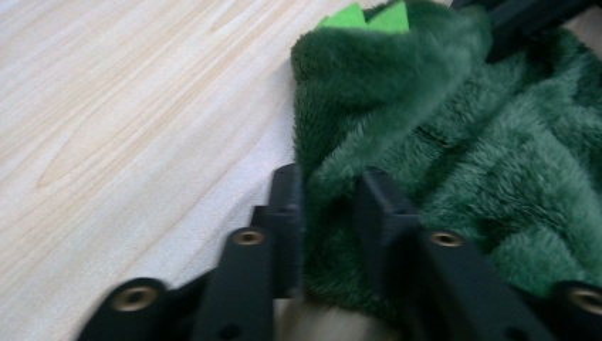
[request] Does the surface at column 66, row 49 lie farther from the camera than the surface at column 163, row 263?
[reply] Yep
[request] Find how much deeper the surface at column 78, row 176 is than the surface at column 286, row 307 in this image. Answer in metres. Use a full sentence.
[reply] The offset in depth of the surface at column 78, row 176 relative to the surface at column 286, row 307 is 0.021m.
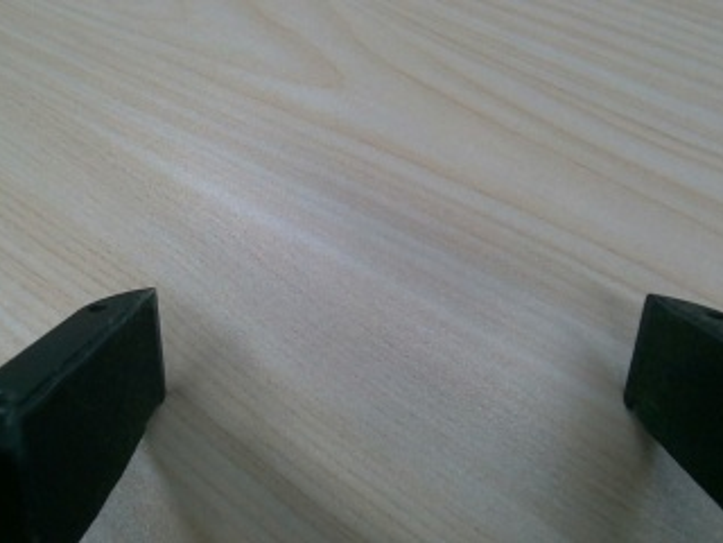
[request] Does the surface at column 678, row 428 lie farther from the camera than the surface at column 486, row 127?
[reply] Nope
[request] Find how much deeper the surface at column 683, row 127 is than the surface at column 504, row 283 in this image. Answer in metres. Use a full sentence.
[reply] The offset in depth of the surface at column 683, row 127 relative to the surface at column 504, row 283 is 0.024m.
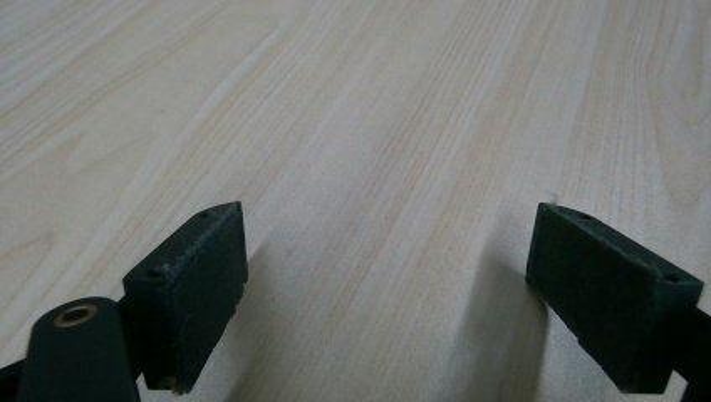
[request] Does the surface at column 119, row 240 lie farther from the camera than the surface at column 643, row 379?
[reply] Yep
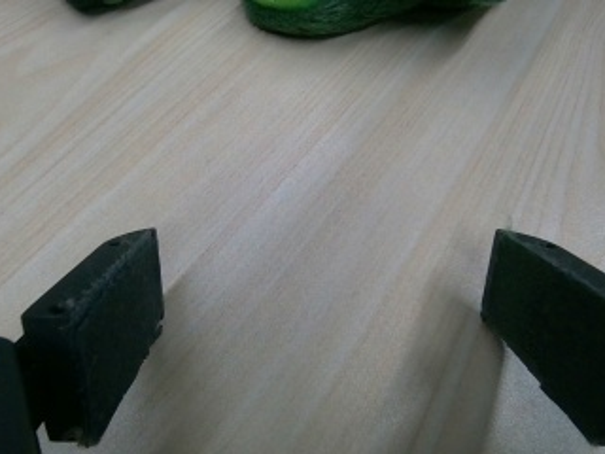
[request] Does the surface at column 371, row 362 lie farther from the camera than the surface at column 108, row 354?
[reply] Yep
